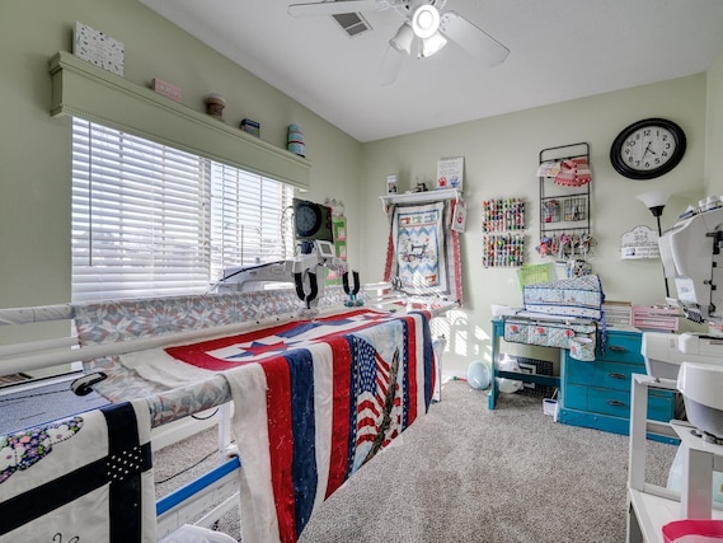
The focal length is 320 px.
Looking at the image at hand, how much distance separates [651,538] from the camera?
88 centimetres

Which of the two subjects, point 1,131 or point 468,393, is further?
point 468,393

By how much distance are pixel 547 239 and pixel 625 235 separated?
1.83 feet

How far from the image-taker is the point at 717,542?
724 millimetres

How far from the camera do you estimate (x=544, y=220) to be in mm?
2754

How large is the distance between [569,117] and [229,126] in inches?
107

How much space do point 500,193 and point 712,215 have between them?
6.85ft

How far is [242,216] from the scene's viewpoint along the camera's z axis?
246cm

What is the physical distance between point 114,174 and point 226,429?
1.49 m

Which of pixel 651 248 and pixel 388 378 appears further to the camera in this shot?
pixel 651 248

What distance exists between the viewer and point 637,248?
7.91ft

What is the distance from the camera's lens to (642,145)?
243 centimetres

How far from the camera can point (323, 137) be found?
317 cm

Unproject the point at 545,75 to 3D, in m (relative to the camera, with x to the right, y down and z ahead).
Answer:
(1.38, -1.46, 2.34)

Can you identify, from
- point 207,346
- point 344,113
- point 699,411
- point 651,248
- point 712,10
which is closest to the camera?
point 699,411

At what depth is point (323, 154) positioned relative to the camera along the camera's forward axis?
10.5 feet

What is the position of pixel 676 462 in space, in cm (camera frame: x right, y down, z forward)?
(122, 74, 119)

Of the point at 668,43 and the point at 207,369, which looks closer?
the point at 207,369

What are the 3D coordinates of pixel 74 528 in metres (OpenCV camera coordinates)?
(-0.41, 0.36, 0.49)

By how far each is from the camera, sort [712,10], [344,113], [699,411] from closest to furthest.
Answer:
[699,411], [712,10], [344,113]

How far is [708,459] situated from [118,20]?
2.89 metres

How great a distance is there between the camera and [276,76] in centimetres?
250

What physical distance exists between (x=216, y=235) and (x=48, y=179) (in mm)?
865
